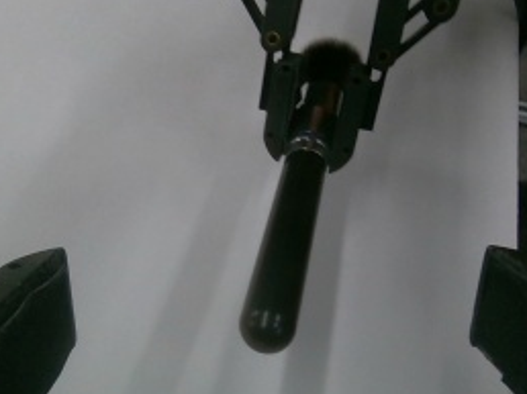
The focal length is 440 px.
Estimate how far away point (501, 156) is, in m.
0.250
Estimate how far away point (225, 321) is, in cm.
20.1
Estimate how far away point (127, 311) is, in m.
0.204
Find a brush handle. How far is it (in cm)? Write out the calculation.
Location: (270, 313)
Edge pixels: (260, 247), (307, 256)
Size in the image = √((307 − 260)² + (256 − 247)²) = 48 px
Physical size ≈ 1.4 cm
Distance from the camera = focal length × physical size ÷ size in the image = 440 × 1.4 ÷ 48 = 12.8 cm
